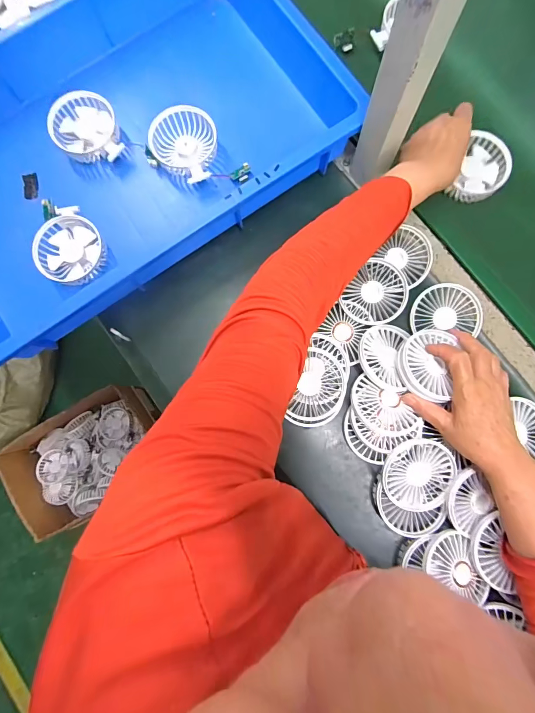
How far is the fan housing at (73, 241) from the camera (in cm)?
46.6
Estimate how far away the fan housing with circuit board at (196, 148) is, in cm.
47.6
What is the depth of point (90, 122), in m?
0.47
